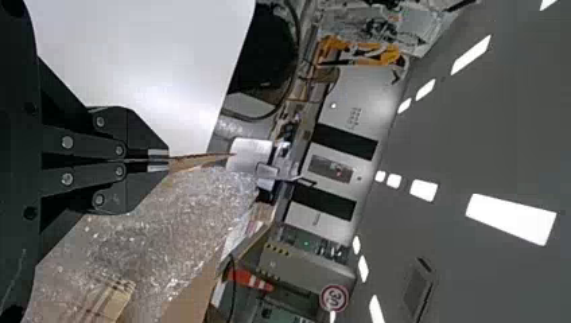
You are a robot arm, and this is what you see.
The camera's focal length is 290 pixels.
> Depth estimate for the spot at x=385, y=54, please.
around 18.8 feet
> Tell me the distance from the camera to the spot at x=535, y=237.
around 7.2 feet
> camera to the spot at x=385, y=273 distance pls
around 18.1 feet
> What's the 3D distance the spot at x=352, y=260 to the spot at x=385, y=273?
around 12.8 feet
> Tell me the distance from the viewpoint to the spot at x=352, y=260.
around 30.4 feet
